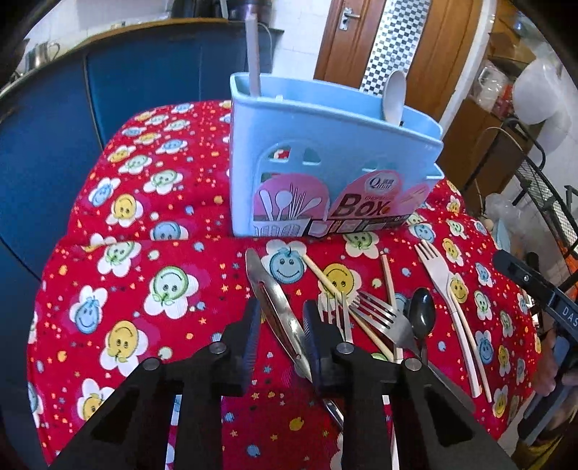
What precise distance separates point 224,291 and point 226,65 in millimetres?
1064

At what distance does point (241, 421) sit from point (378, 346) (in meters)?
0.10

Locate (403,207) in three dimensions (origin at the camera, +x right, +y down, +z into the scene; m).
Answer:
(0.111, -0.037, 0.185)

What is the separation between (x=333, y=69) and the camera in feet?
3.43

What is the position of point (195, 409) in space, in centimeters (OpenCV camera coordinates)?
(-2.4, 4.4, 4.5)

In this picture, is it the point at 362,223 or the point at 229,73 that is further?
the point at 229,73

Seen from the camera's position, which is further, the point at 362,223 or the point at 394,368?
the point at 362,223

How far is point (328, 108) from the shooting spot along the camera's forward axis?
96 millimetres

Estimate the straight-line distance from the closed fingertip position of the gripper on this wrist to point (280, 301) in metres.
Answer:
0.01

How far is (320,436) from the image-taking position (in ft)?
0.32

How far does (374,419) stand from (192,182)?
22.6cm

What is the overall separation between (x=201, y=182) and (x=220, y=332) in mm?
145

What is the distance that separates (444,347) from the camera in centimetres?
13.7

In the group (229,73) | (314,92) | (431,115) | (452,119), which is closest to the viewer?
(314,92)

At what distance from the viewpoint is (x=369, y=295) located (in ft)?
0.51

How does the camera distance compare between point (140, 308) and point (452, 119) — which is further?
point (452, 119)

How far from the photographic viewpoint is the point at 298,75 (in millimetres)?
1147

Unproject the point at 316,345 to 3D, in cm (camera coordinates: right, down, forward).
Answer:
(1.3, 3.8, 8.1)

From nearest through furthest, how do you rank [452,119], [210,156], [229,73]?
[210,156]
[229,73]
[452,119]

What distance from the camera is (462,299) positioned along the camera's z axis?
0.17 m

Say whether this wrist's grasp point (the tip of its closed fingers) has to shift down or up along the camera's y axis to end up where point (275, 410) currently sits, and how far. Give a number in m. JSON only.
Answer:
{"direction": "down", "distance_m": 0.060}

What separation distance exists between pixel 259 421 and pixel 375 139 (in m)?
0.18

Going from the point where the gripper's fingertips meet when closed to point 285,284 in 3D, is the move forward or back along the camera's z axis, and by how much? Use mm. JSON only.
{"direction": "forward", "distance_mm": 25}

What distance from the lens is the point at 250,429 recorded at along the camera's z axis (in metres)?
0.10

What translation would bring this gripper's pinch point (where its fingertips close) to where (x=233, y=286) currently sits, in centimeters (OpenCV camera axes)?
(-3.4, -0.8, 1.8)

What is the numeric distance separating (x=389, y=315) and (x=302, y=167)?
0.381 ft

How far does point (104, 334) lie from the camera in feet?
0.35
